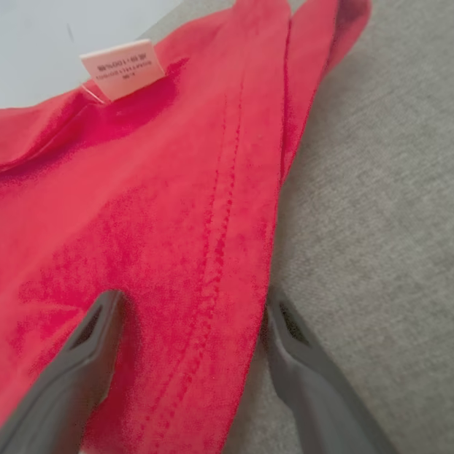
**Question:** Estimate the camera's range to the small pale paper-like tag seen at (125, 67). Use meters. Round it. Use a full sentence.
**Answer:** From the lens, the small pale paper-like tag seen at (125, 67) is about 0.13 m away.

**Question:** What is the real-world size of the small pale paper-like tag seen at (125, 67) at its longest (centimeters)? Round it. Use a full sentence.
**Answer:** Lengthwise, the small pale paper-like tag seen at (125, 67) comes in at around 3 cm.

